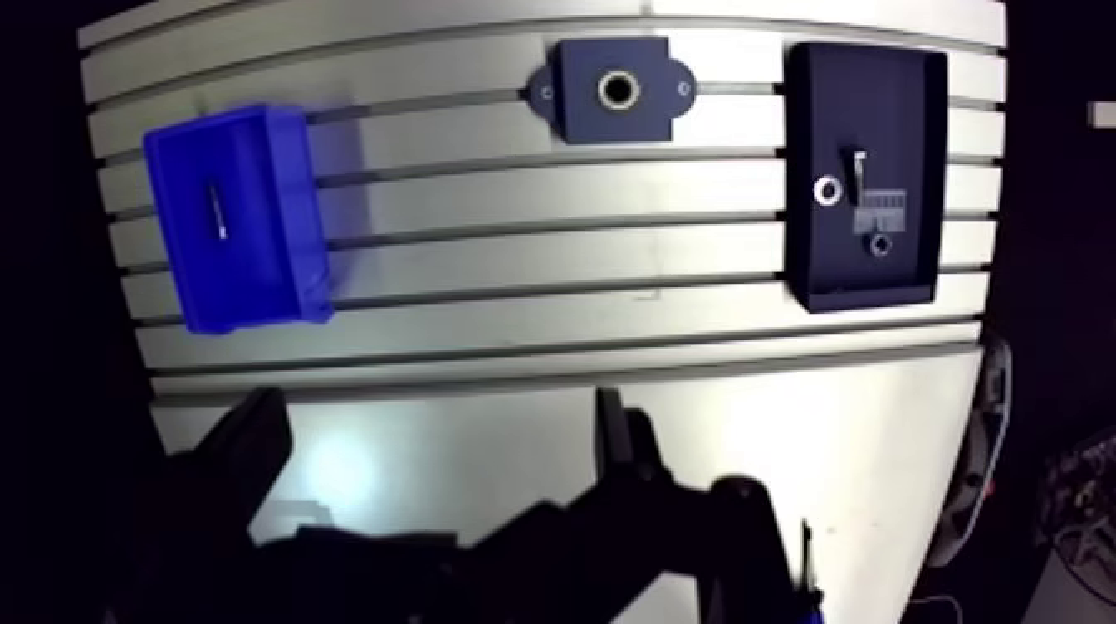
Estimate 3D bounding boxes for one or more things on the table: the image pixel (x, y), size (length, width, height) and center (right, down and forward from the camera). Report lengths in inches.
black tray: [867, 130], [8.1, 5.6, 1.2], [9.7, -4.2, 17.6] in
blue plastic bin: [236, 196], [6.4, 4.3, 3.0], [-9.0, -2.7, 16.6] in

